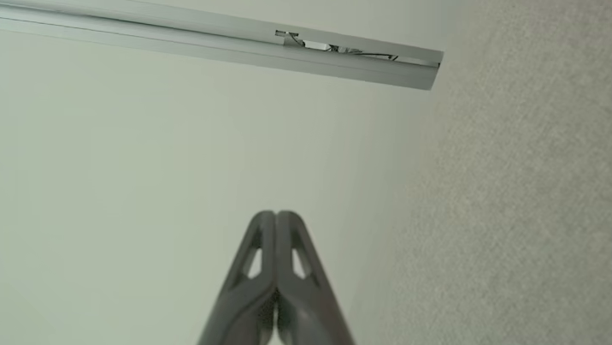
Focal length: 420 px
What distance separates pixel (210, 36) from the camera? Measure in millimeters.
667 mm
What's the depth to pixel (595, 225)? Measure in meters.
0.179 m
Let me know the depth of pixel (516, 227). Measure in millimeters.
227 mm
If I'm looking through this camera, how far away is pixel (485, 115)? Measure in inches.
11.1 in
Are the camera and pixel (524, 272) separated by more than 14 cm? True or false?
true
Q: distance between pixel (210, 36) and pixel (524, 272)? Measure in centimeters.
58.6 cm
